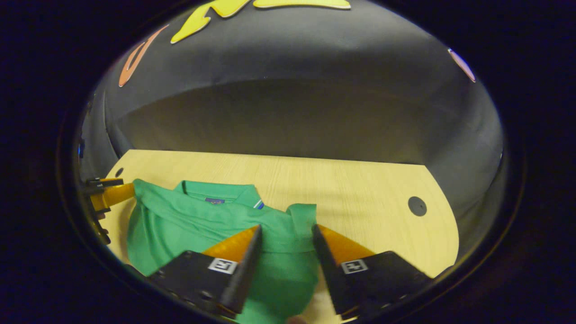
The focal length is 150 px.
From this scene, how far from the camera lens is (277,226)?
15.4cm

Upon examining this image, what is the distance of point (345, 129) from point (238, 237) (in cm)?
23.1

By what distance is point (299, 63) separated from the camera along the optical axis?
5.56 inches

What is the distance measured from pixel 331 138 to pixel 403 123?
14.8 centimetres

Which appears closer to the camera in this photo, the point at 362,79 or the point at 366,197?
the point at 362,79

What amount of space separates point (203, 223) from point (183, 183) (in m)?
0.115

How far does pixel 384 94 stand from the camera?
15.6cm

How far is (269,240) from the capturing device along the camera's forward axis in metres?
0.141

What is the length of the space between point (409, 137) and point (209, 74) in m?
0.381

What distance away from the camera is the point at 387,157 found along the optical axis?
26.7cm

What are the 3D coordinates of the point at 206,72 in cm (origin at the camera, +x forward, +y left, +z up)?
(14.8, 12.8, 16.5)

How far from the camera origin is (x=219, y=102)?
194 millimetres

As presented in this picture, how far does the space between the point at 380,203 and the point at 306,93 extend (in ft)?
0.739

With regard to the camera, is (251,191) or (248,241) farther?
(251,191)

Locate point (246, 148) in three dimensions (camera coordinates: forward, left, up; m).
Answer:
(0.282, 0.085, 0.039)

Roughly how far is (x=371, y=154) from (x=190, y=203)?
1.134ft

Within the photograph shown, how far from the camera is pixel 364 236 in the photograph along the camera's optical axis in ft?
0.504

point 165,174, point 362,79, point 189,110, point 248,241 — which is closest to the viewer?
point 248,241

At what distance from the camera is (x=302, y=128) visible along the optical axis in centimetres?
23.1

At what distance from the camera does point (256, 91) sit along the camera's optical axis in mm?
179

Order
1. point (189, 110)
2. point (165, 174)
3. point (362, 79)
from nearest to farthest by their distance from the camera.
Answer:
point (362, 79), point (189, 110), point (165, 174)

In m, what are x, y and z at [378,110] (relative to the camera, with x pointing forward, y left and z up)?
(0.180, -0.143, 0.100)

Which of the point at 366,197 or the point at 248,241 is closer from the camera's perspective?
the point at 248,241
